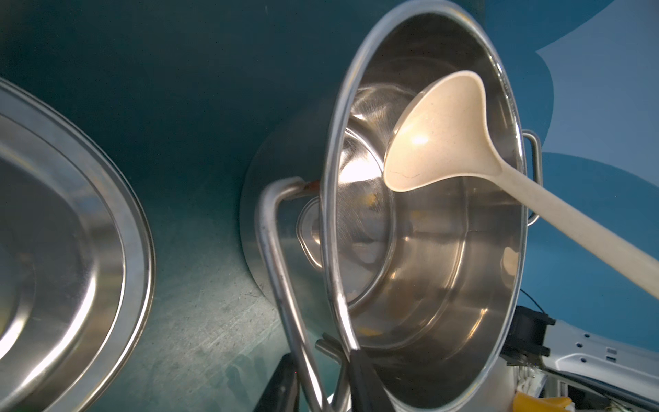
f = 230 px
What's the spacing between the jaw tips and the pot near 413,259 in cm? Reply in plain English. My estimate: 23.1cm.
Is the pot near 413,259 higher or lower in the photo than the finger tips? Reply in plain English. The pot near 413,259 is higher in the photo.
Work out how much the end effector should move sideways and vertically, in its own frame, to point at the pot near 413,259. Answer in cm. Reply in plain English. Move 11.2cm right and 9.5cm down.
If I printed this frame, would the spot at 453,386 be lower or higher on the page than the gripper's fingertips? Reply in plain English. In the frame, the spot at 453,386 appears lower than the gripper's fingertips.
